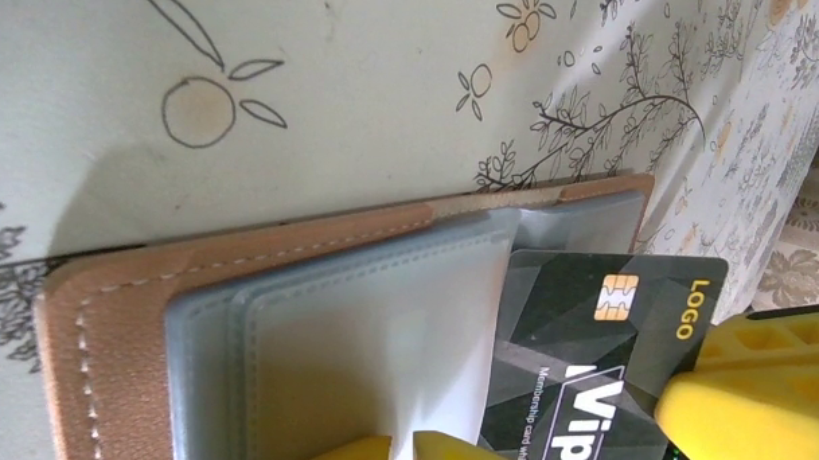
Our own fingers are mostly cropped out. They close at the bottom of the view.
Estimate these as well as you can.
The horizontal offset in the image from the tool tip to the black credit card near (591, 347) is 4 cm right.
